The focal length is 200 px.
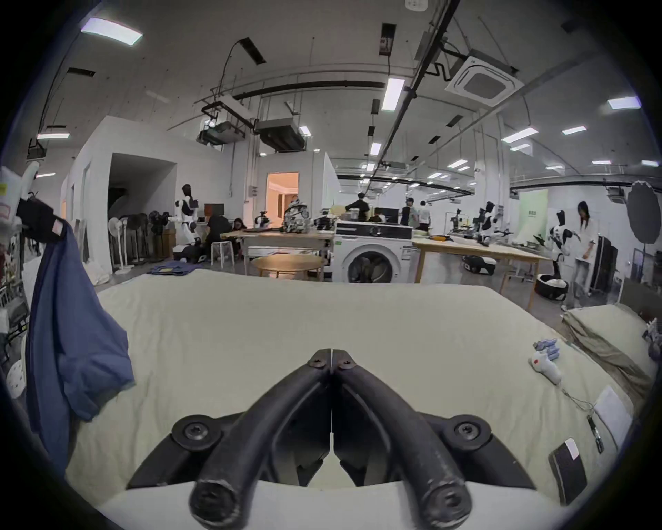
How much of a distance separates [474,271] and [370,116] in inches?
268.25

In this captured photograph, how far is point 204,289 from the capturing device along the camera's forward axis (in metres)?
0.748

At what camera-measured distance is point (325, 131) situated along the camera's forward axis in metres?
7.401

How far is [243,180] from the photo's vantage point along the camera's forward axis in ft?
17.925

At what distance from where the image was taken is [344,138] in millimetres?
7536

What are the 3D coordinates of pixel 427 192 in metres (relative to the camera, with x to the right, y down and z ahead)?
(4.102, -3.097, 7.299)

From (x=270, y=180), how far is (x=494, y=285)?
23.610ft

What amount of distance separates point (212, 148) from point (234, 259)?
3948 millimetres

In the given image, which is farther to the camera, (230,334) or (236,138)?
(236,138)

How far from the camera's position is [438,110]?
4.894 m

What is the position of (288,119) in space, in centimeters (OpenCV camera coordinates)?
(-114.5, -396.1, 429.4)

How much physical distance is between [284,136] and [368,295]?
220.73 inches

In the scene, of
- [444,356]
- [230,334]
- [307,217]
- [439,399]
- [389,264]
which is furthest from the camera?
[307,217]

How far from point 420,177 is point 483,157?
3343 millimetres

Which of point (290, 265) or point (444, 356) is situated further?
point (290, 265)

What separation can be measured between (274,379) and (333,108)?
819.3 cm

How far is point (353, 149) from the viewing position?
7.753 metres

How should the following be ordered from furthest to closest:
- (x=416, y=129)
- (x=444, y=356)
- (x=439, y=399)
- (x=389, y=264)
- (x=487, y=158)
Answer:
(x=416, y=129) > (x=487, y=158) > (x=389, y=264) > (x=444, y=356) > (x=439, y=399)

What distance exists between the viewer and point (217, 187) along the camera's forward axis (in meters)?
5.143

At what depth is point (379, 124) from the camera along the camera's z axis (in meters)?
6.696

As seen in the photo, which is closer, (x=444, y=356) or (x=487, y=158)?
(x=444, y=356)

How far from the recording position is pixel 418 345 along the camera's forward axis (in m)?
0.474

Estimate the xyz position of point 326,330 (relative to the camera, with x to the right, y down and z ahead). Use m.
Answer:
(-0.013, 0.190, 0.550)
